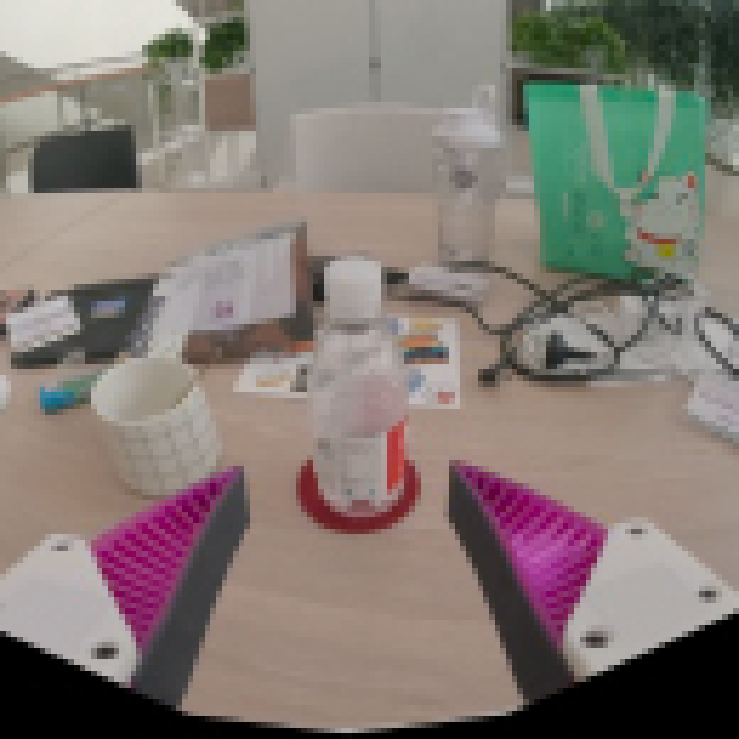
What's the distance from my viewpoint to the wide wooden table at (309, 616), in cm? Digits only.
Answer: 26.9
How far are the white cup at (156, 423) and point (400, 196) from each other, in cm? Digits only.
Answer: 72.4
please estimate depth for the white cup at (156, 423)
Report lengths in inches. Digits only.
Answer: 11.7
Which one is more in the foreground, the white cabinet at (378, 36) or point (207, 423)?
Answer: point (207, 423)
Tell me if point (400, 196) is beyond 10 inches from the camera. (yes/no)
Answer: yes
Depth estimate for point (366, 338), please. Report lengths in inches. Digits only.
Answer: 9.9
